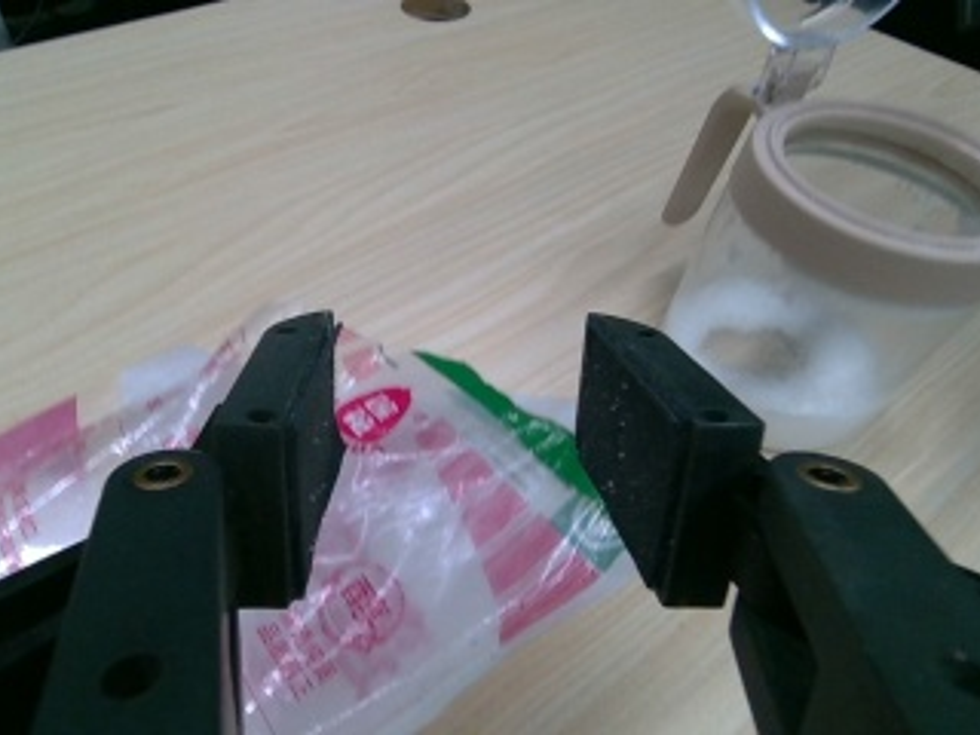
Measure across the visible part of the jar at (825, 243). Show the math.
True span: about 8.0 cm
Edges: (738, 158), (933, 348)
Span in pixels = sqrt((933 - 738)^2 + (348 - 158)^2) = 272 px
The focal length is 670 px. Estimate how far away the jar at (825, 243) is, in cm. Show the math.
Depth = focal length * true span / span in pixels = 670 * 8.0 / 272 = 19.7 cm
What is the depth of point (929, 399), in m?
0.255
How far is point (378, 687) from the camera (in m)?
0.143
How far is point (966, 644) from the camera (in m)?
0.050
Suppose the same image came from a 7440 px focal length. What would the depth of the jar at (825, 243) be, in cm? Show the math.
Depth = focal length * true span / span in pixels = 7440 * 8.0 / 272 = 218.8 cm
